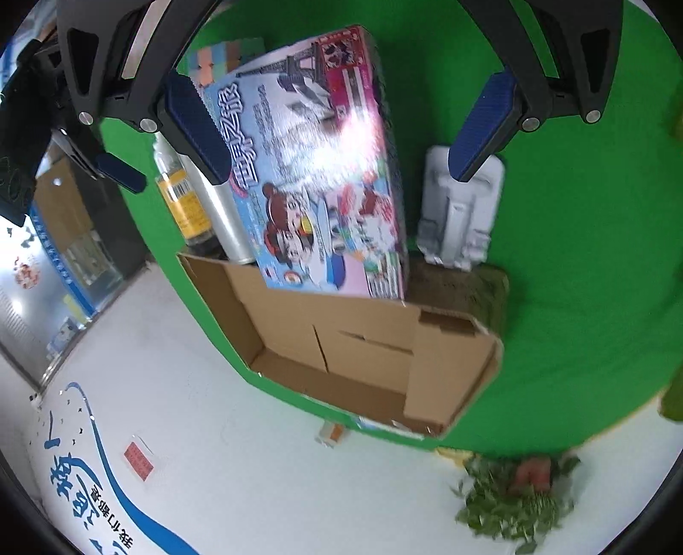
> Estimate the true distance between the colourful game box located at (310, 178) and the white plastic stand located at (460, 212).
12.1 cm.
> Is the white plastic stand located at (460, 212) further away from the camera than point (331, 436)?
No.
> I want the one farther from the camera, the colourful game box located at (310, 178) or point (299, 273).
Point (299, 273).
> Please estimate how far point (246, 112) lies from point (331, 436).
102.4 cm.
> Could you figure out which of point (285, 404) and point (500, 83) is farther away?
Point (285, 404).
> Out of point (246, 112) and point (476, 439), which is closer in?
Point (246, 112).
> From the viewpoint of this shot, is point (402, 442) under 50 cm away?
No.
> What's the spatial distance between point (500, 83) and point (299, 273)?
20.4 cm.
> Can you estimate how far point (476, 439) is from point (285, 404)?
80.1 cm.
